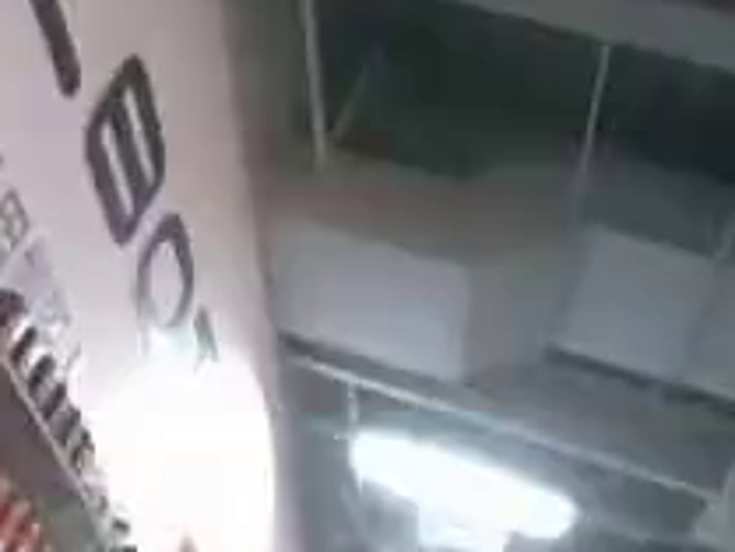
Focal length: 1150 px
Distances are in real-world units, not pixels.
Question: What's the straight distance from pixel (x=451, y=254) over to pixel (x=61, y=307)?
Answer: Approx. 1.03 m.

Question: What's the straight distance from pixel (x=666, y=233) over to pixel (x=451, y=128)?
Answer: Approx. 0.70 m.

Question: What's the straight distance from pixel (x=33, y=304) over to pixel (x=571, y=276)?
Answer: Approx. 1.50 m.

Question: What's the camera's distance to pixel (x=33, y=304)?
Answer: Approx. 2.37 m.

Question: Find the depth of pixel (x=451, y=254).
Answer: Approx. 3.00 m.

Question: Give the depth of pixel (x=209, y=497) relative to the camera.
Answer: Approx. 3.70 m.

Question: What's the z-distance of pixel (x=571, y=276) from the camera?
Answer: Approx. 3.19 m.

Question: Going by depth from the camera, is pixel (x=61, y=307) the nearer one relative to pixel (x=666, y=233)?
Answer: Yes.

